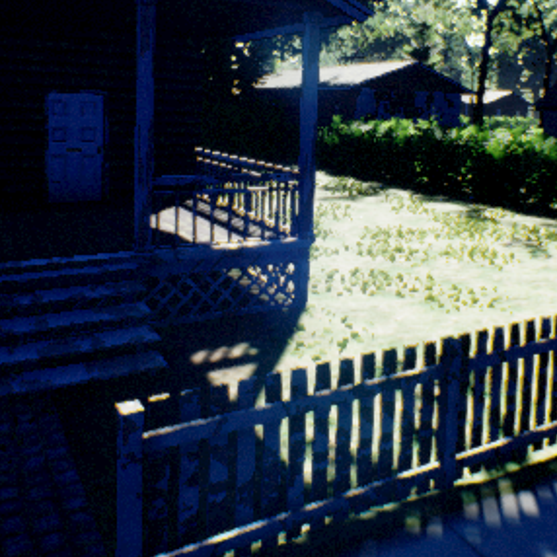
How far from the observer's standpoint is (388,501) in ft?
17.0

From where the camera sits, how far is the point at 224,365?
25.5 ft

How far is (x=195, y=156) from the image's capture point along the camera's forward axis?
536 inches

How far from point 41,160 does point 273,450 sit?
9.61m

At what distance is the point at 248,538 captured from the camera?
180 inches

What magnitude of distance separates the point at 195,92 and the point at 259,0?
17.2ft

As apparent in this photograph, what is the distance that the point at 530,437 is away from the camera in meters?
5.78

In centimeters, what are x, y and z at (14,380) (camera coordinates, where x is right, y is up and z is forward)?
(-269, -96, 691)

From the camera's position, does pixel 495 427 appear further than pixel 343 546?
Yes

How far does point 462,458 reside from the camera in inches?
213

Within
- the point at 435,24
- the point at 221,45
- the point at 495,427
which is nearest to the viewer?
the point at 495,427

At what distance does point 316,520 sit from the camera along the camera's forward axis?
16.0 ft

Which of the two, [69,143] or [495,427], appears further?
[69,143]

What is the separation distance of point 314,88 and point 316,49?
583 mm

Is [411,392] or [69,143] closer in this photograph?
[411,392]

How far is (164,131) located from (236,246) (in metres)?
5.31

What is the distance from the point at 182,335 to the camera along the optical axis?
865 centimetres

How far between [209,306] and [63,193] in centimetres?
477

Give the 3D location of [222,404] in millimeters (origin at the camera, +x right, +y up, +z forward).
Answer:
(-344, -751, 4267)

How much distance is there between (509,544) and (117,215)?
869 cm

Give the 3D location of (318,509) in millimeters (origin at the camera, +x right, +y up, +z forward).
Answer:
(296, -1552, 4806)

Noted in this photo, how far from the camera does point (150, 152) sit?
8.15 metres

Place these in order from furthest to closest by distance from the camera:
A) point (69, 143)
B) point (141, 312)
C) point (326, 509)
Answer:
point (69, 143)
point (141, 312)
point (326, 509)
